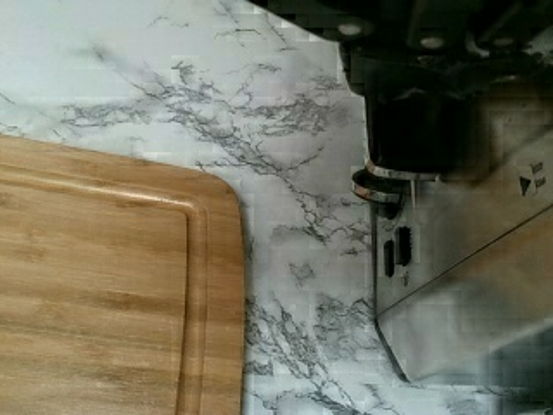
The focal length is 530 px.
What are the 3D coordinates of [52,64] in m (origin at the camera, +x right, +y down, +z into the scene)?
(-0.120, -0.077, 0.295)

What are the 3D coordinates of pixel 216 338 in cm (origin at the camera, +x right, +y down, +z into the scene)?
(-2.6, 5.6, 23.3)

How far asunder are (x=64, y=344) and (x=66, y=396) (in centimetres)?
2.0

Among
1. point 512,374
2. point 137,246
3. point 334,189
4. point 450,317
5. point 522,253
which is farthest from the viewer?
point 334,189

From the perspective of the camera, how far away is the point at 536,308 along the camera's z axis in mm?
144

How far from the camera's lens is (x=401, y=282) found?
21.3cm

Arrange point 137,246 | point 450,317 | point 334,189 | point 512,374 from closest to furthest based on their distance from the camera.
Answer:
point 450,317 < point 512,374 < point 137,246 < point 334,189

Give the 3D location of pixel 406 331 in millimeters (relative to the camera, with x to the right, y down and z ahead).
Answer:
(53, 50, 213)

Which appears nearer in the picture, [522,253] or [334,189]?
[522,253]

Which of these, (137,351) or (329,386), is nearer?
(137,351)

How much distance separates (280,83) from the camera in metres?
0.313

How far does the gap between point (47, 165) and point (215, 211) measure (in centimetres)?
7.8

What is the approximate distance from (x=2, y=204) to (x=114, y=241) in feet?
0.165

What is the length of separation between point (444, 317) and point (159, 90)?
0.197 metres

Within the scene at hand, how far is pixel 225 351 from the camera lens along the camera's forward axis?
231mm

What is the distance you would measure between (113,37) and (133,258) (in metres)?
0.140

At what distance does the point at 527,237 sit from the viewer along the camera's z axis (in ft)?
0.454

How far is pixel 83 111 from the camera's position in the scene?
287mm

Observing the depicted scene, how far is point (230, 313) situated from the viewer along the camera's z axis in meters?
0.238

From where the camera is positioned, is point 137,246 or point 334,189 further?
point 334,189

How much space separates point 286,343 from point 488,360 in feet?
0.324

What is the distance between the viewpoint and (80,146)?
0.913ft

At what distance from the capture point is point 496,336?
16.4 centimetres
